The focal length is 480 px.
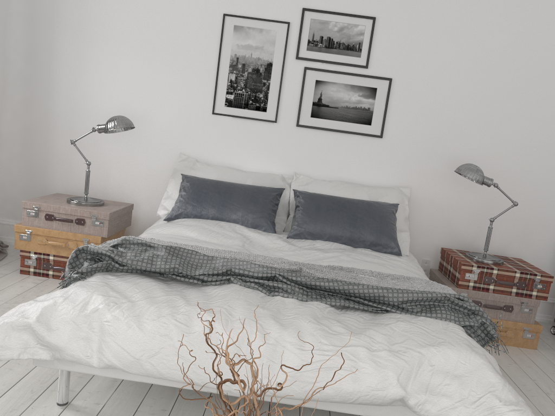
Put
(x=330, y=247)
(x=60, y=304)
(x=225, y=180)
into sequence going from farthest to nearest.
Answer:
(x=225, y=180), (x=330, y=247), (x=60, y=304)

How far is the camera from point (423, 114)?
3950 mm

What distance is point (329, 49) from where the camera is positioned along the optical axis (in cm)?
391

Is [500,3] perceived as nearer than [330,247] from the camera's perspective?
No

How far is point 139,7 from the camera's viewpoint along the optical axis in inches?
155

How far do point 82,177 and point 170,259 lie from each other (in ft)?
7.36

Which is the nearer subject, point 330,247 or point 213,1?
point 330,247

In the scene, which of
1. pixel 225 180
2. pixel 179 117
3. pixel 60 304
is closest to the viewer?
pixel 60 304

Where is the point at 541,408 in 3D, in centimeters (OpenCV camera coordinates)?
(143, 109, 261)

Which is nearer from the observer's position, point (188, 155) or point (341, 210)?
point (341, 210)

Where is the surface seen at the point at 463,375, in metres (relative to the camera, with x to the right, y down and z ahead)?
(0.72, 0.65, 1.86)

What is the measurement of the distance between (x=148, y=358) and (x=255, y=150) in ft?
8.14

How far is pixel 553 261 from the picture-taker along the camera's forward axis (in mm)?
4073

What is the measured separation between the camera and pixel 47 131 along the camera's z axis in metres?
4.12

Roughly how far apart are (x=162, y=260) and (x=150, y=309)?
0.38 metres

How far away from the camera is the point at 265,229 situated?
11.3 ft

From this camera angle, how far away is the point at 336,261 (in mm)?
2880

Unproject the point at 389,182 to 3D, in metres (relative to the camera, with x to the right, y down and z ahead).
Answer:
(0.95, -0.22, 4.04)

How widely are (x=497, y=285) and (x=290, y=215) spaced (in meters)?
1.58

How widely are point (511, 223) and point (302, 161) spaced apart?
1840 mm

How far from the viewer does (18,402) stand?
2.04 m

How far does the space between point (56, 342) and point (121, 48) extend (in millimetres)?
2863

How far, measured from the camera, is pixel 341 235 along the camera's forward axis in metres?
3.42
